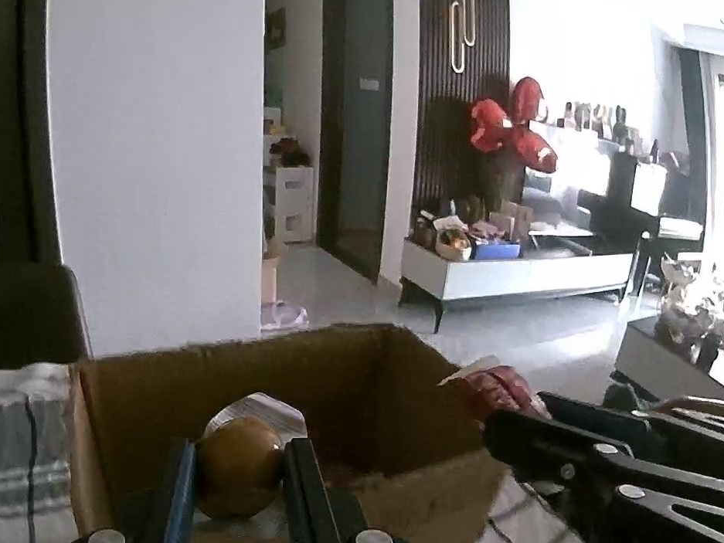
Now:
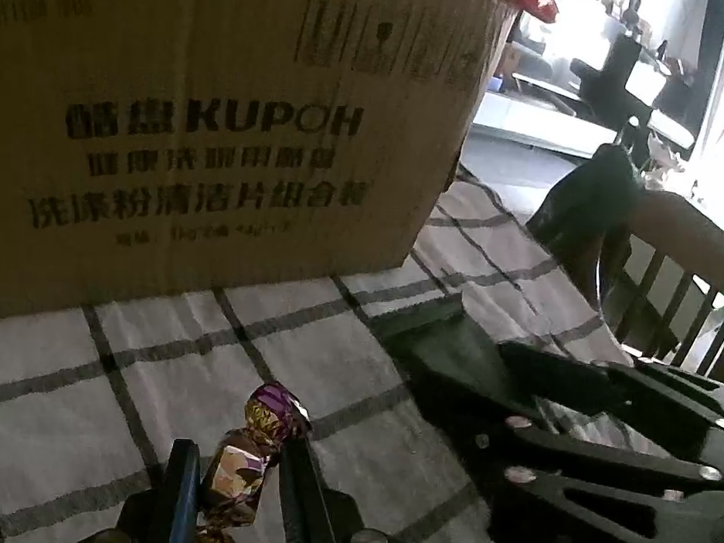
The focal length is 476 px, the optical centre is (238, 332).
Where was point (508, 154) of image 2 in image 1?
[536, 313]
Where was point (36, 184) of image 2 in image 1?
out of view
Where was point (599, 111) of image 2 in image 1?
[612, 239]
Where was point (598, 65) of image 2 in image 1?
[602, 192]
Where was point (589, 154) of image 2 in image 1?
[611, 285]
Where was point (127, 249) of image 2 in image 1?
out of view
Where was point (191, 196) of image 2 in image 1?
out of view
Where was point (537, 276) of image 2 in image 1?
out of view
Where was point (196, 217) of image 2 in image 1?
out of view
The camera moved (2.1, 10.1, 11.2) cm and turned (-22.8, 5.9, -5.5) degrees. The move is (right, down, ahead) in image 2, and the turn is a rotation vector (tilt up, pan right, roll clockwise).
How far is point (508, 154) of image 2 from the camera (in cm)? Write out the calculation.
Same point in image 1: (536, 313)
Lens distortion: too large to triangulate
Depth ≈ 227.9 cm
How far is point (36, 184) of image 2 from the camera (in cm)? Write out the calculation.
Same point in image 1: out of view, so can't triangulate
Depth ≈ 14.0 cm
